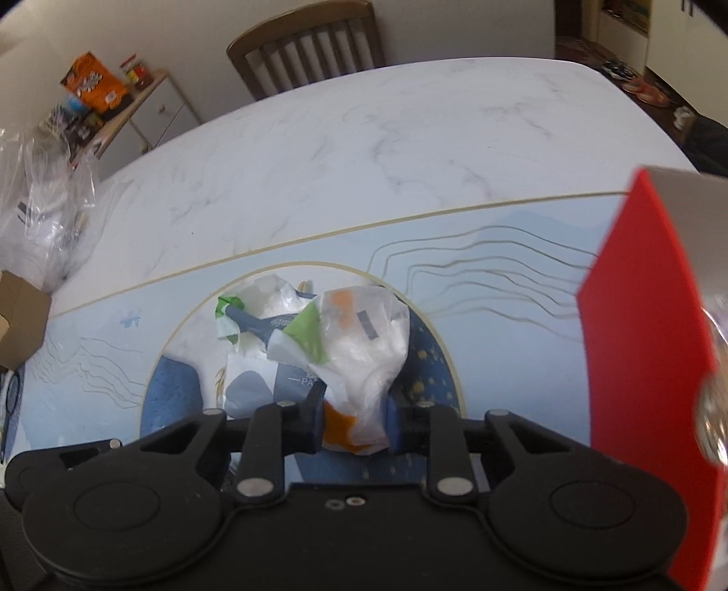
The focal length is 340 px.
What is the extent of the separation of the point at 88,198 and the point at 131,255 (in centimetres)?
27.3

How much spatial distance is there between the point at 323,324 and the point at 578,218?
20.8cm

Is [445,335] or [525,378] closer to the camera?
[525,378]

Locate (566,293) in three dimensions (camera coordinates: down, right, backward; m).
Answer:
(-0.011, 0.134, -0.189)

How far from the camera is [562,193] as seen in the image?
0.730ft

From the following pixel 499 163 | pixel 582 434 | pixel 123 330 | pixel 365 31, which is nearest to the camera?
pixel 582 434

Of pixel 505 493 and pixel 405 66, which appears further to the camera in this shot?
pixel 405 66

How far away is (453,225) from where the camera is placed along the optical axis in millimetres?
234

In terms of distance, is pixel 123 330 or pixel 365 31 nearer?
pixel 123 330

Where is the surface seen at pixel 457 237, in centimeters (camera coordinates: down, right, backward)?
(-5.2, 7.1, -22.9)

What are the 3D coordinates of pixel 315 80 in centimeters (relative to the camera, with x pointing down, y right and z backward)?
(-75.1, -13.8, -91.4)

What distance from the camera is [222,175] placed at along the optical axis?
350mm

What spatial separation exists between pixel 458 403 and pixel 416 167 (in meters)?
0.197

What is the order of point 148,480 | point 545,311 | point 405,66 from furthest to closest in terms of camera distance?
point 405,66, point 545,311, point 148,480

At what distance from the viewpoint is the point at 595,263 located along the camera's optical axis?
15.0cm

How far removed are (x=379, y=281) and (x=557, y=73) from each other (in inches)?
15.09

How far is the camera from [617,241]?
12.2 cm

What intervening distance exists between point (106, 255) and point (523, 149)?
1.666 ft

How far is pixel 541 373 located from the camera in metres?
0.174

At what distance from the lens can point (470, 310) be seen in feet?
0.667

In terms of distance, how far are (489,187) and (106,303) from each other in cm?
41.4

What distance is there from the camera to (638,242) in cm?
10.2

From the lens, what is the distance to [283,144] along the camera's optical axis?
342mm
